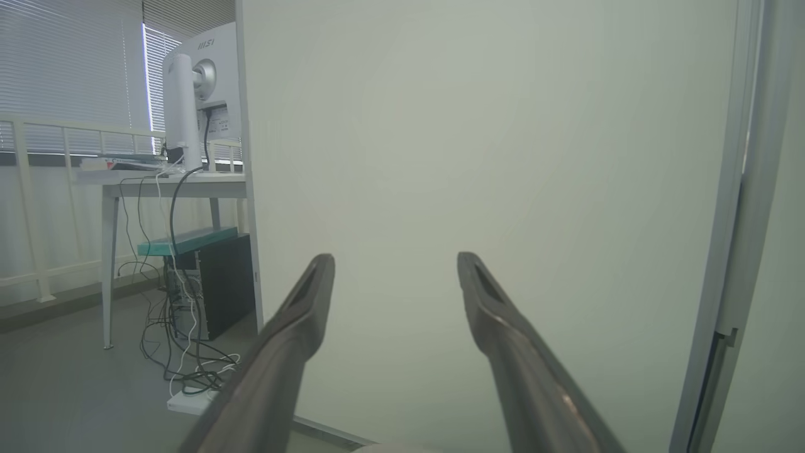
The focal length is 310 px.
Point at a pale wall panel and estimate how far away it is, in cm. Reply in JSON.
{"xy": [503, 158], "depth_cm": 58.2}
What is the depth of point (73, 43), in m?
1.88
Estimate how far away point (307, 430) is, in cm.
90.2
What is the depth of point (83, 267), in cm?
202.8
